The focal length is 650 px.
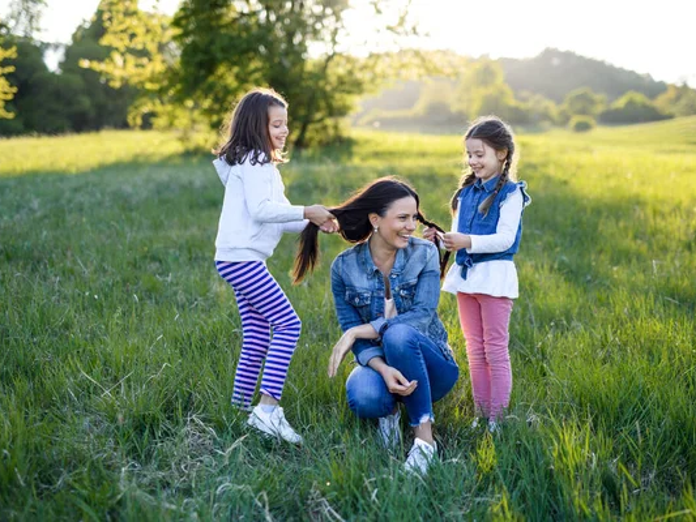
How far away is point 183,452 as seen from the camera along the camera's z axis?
303 centimetres

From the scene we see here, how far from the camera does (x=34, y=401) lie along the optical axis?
348 cm

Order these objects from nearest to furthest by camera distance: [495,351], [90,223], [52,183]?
[495,351]
[90,223]
[52,183]

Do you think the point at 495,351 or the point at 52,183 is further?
the point at 52,183

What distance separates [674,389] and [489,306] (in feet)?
3.42

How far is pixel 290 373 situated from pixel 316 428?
72 cm

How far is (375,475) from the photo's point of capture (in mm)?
2789

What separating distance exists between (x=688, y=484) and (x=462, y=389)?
1.48 meters

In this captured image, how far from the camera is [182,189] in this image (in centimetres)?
1054

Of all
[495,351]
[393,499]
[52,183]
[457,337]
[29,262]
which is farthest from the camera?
[52,183]

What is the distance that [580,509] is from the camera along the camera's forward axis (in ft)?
8.17

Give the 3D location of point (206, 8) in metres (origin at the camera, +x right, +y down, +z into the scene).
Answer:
(-4.07, -7.29, 18.73)

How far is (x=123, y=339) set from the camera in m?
4.19

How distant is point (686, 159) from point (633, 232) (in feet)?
23.0

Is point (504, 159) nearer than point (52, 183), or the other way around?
point (504, 159)

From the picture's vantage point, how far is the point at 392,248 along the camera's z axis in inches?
139

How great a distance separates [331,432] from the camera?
10.4 ft

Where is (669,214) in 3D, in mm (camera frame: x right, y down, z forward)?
(4059, -586, 8079)

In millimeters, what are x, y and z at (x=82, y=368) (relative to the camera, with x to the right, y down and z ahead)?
(-1579, 642, 3884)

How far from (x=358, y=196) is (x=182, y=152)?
60.1ft

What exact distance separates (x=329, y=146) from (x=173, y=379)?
18.0 meters

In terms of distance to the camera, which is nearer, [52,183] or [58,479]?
[58,479]

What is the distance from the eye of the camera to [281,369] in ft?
11.4
